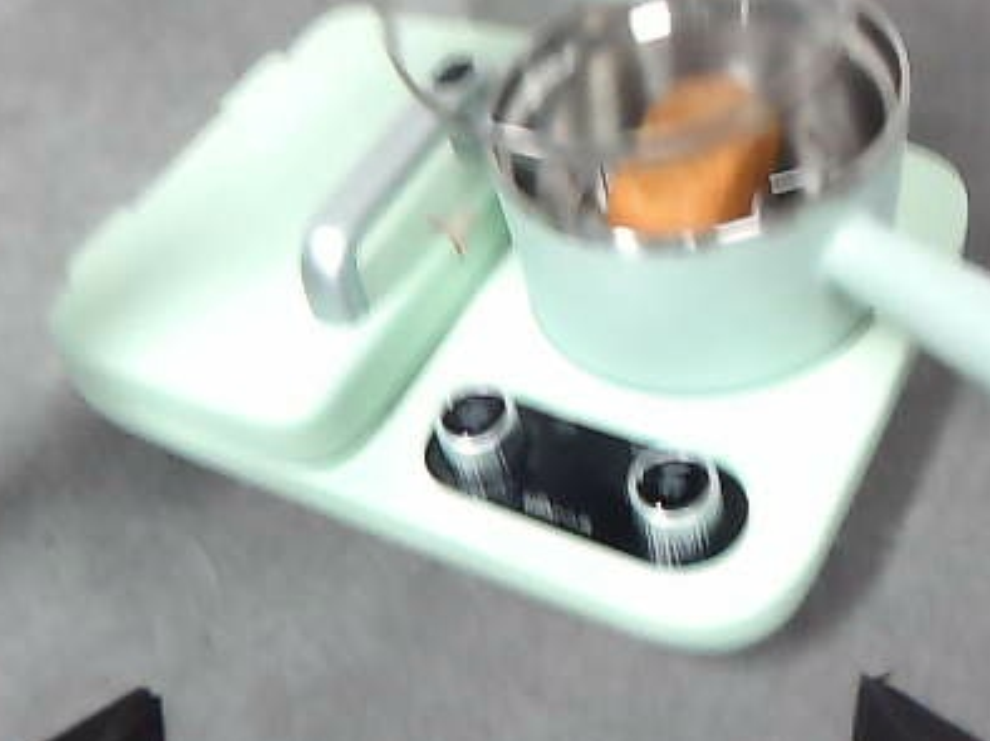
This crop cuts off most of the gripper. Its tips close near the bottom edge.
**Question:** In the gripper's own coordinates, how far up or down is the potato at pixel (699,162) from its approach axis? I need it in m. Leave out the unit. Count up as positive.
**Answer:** 0.021

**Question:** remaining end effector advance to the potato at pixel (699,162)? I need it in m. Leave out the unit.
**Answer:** 0.319

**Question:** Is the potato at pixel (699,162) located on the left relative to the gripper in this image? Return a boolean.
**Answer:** false

